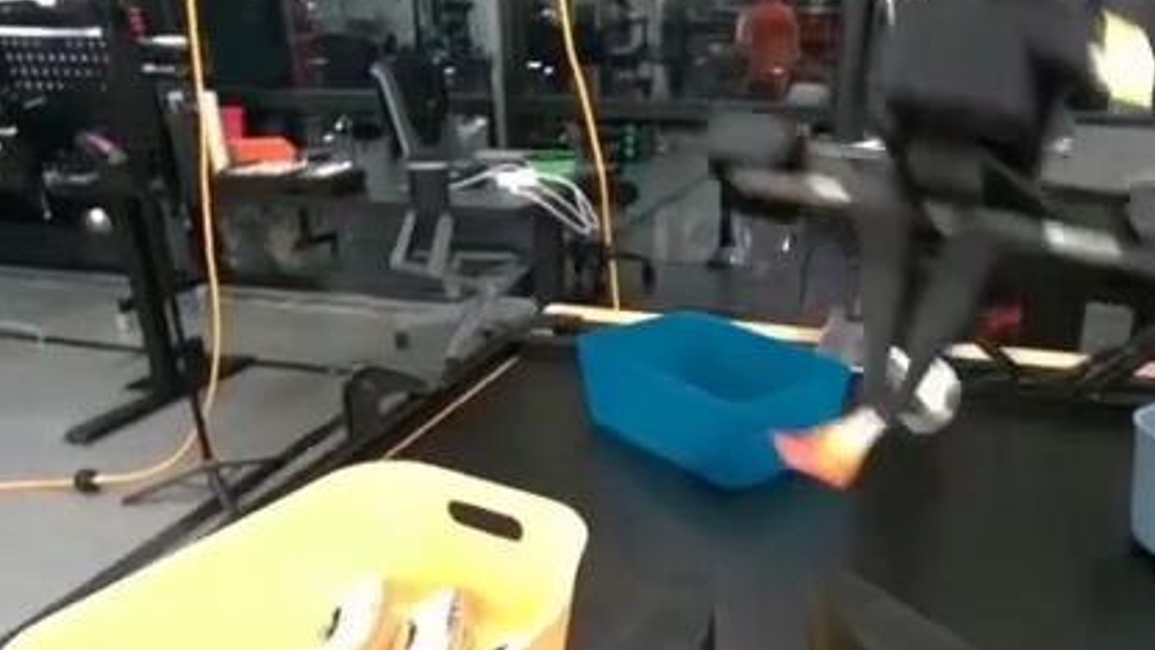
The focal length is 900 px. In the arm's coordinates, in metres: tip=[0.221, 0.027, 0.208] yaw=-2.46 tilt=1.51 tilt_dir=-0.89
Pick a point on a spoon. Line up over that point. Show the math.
Spoon: at (864, 431)
Where the gripper would land: below the image
Error right in the image ≈ 0.061 m
Error up in the image ≈ 0.204 m
Image right, in the arm's axes = (cos(yaw), sin(yaw)) = (cos(-2.46), sin(-2.46)) = (-0.777, -0.630)
Image up, in the arm's axes = (-sin(yaw), cos(yaw)) = (0.630, -0.777)
Move = error right × image right + error up × image up = 0.061 × (-0.777, -0.630) + 0.204 × (0.630, -0.777) = (0.081, -0.197) m
New position = tip + move = (0.221, 0.027) + (0.081, -0.197) = (0.302, -0.170) m
Length of the move = √(0.081² + (-0.197)²) = 0.213 m
Lined up to begin with (within 0.02 m)? 0.213 ≥ 0.02, so no
